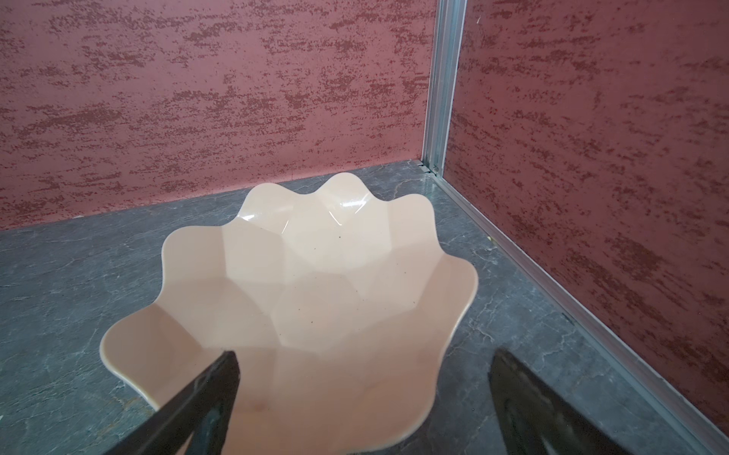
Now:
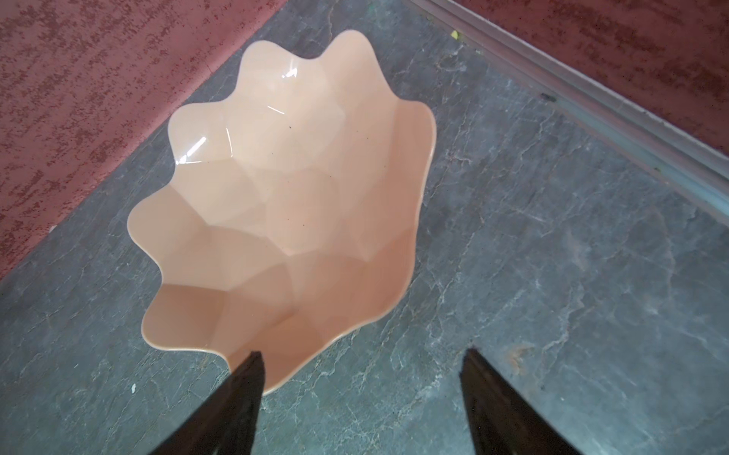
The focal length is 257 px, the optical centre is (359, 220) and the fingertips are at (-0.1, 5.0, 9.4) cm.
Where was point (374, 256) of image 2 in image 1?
[380, 383]
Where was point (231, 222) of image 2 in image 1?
[246, 285]
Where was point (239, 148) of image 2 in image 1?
[291, 232]
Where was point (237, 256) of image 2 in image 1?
[233, 319]
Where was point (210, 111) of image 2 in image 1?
[287, 196]
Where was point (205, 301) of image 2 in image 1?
[179, 345]
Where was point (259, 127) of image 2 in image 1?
[315, 224]
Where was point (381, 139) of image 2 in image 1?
[418, 279]
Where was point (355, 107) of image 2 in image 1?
[404, 245]
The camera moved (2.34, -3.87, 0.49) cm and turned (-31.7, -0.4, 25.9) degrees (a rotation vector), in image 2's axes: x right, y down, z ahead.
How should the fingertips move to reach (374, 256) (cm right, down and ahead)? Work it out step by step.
In image 1: (380, 383)
Lens distortion: small, but non-square pixels can throw off triangulation
Depth ≈ 19.4 cm
Right of the camera ≈ 1.1 cm
Down from the camera ≈ 2.5 cm
From the fingertips = (right, down, depth) - fingertips = (1.1, 2.5, 19.4) - (-0.1, 5.0, 9.4) = (1.2, -2.5, 10.0) cm
Between the fingers? no
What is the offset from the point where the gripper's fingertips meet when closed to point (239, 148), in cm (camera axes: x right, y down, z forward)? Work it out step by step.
In image 1: (291, 232)
Lens distortion: small, but non-square pixels can throw off triangulation
Depth ≈ 26.4 cm
Right of the camera ≈ -12.3 cm
Down from the camera ≈ -7.0 cm
From the fingertips = (right, down, depth) - fingertips = (-12.3, -7.0, 26.4) - (-0.1, 5.0, 9.4) = (-12.2, -12.0, 17.0) cm
Between the fingers? no
